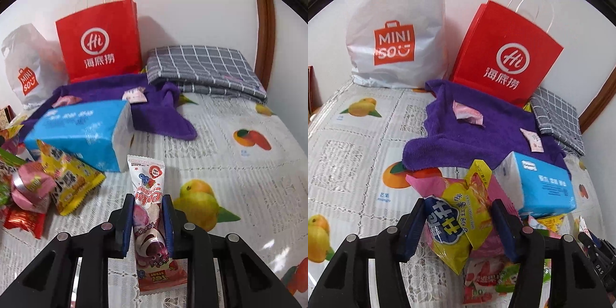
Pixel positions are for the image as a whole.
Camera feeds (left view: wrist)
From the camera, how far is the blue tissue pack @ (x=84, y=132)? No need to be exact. 14 cm
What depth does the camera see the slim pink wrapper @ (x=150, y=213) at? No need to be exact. 10 cm
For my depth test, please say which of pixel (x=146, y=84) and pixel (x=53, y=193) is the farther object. Pixel (x=146, y=84)
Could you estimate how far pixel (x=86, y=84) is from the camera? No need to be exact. 37 cm
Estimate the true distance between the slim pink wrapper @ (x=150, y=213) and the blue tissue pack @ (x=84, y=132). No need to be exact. 11 cm
